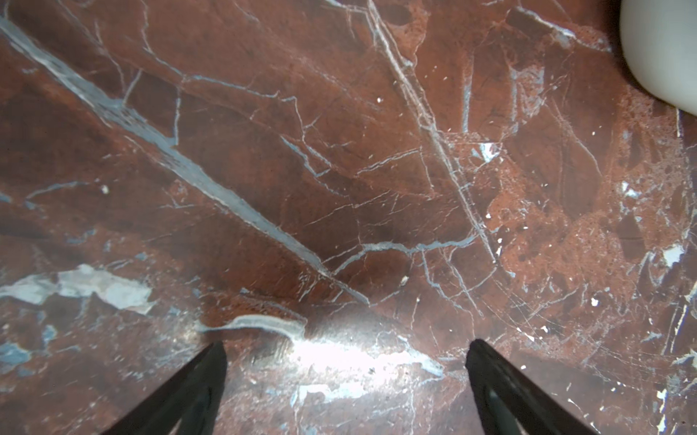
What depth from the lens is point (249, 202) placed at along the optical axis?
105 millimetres

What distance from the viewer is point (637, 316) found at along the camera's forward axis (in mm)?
169

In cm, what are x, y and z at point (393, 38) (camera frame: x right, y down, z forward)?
(2.2, -7.9, 11.5)

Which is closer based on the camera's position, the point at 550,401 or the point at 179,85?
the point at 550,401

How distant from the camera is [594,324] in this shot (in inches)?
6.31

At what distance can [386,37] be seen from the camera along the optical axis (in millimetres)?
114

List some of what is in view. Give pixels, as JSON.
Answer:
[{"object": "bin", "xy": [660, 49]}]

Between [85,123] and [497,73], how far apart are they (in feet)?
0.606

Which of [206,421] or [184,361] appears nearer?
[206,421]

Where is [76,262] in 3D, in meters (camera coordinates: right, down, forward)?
(-0.102, 0.016, 0.092)

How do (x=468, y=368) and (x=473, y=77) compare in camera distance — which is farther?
(x=473, y=77)

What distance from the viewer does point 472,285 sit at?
0.135 meters

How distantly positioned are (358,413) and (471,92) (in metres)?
0.165

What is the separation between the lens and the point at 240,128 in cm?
10.2

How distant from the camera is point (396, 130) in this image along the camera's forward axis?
4.67 inches

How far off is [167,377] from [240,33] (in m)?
0.137

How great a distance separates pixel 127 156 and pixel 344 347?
4.70 inches

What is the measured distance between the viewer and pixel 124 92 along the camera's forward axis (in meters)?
0.092
